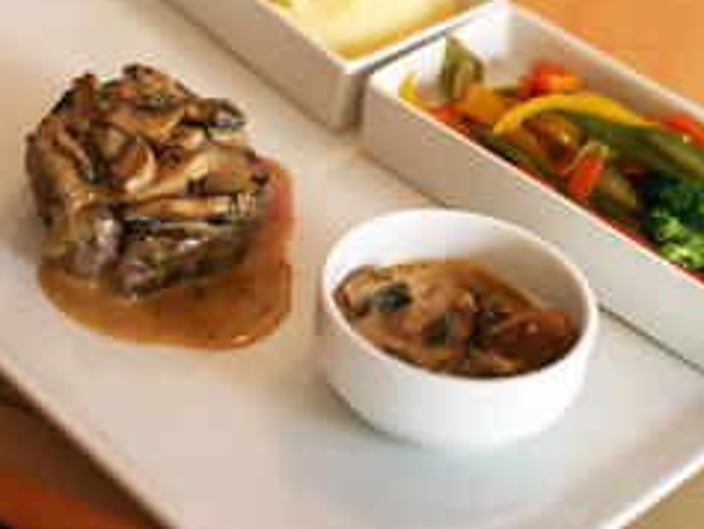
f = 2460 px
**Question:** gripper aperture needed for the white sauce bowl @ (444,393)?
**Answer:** ~8 centimeters

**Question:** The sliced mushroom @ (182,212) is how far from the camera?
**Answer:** ~76 centimeters

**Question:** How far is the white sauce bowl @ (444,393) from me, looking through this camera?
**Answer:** ~70 centimeters

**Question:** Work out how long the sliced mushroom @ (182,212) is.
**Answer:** ~3 centimeters

